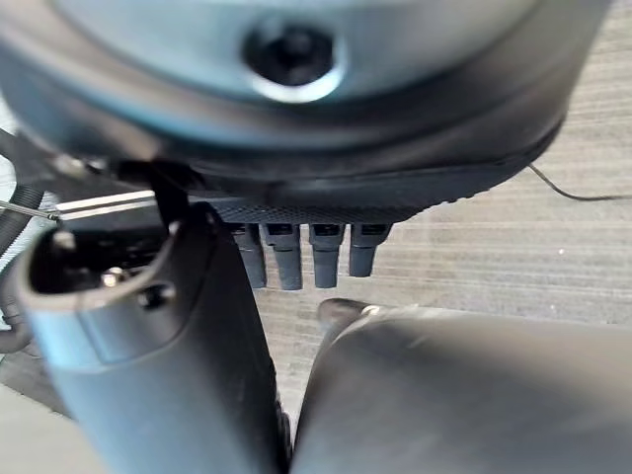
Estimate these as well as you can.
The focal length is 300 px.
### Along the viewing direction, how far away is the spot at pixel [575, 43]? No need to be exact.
2 in, roughly.

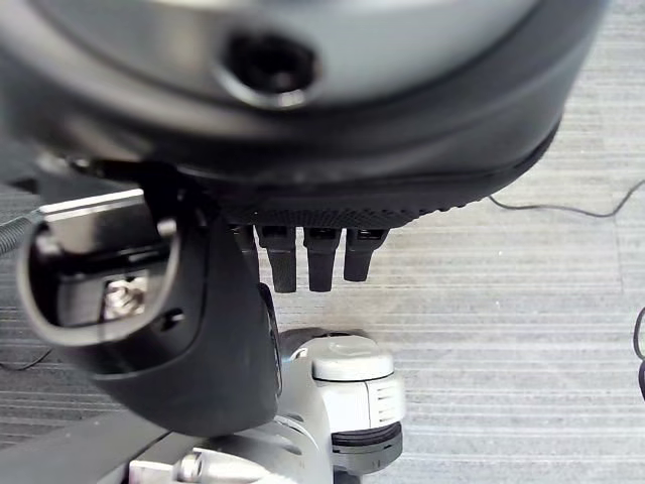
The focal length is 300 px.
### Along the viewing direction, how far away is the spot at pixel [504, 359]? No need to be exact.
21 in, roughly.

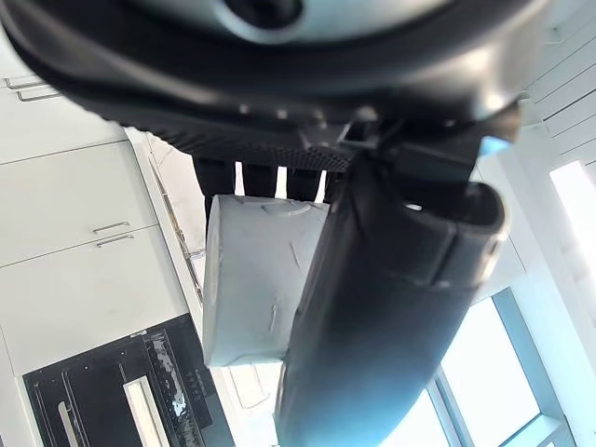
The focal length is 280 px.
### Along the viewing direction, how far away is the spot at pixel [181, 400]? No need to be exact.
48 in, roughly.

